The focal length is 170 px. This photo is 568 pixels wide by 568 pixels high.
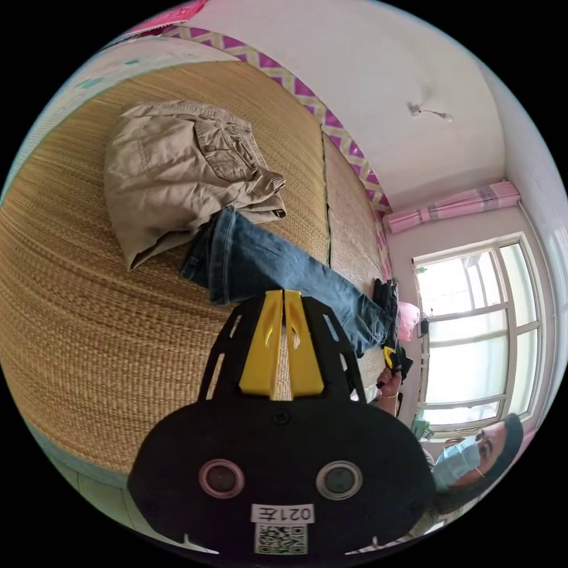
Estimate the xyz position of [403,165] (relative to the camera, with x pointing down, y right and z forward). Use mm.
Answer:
(-1639, 1567, 1521)

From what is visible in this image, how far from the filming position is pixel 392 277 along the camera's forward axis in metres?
1.998

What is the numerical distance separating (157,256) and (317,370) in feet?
1.084

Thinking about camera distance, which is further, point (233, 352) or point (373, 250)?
point (373, 250)

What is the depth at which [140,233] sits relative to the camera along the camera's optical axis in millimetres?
178

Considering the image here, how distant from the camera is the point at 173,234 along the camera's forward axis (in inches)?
10.33

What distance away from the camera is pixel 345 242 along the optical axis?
904 millimetres

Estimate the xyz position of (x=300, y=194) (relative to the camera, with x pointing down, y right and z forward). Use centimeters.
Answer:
(-39.4, 6.4, 63.6)

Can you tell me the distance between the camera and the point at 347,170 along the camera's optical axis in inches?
57.16

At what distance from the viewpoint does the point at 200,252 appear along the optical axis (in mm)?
303

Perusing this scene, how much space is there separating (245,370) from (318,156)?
130.8cm

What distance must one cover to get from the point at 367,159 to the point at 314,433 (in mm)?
2528

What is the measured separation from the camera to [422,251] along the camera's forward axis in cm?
188.0

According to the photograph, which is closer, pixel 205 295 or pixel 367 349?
pixel 205 295

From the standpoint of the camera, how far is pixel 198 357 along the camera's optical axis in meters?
0.283

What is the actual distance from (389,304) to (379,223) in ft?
5.377

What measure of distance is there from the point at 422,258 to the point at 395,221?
0.683m

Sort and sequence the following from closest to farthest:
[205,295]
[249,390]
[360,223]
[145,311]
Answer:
[249,390], [145,311], [205,295], [360,223]

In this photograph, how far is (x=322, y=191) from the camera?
2.655 feet

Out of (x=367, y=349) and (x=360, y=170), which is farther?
(x=360, y=170)

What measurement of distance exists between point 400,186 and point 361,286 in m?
2.118

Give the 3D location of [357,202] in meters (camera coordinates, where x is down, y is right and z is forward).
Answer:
(-0.828, 0.690, 1.394)

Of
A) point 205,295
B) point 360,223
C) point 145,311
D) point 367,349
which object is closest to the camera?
point 145,311
